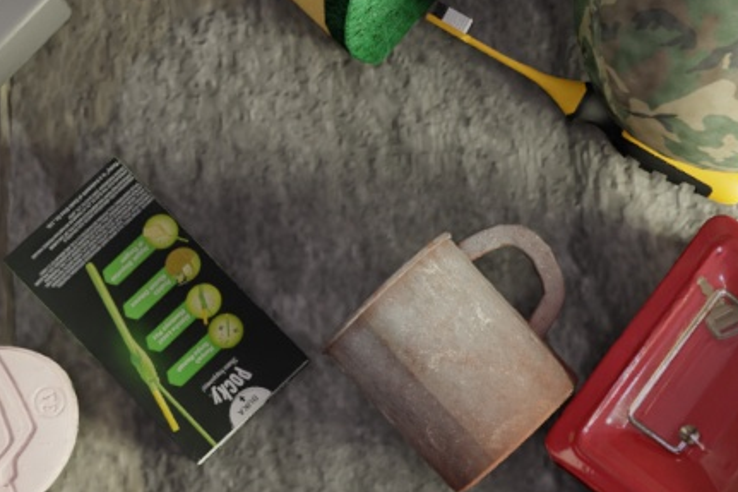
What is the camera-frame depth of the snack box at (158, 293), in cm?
83.4
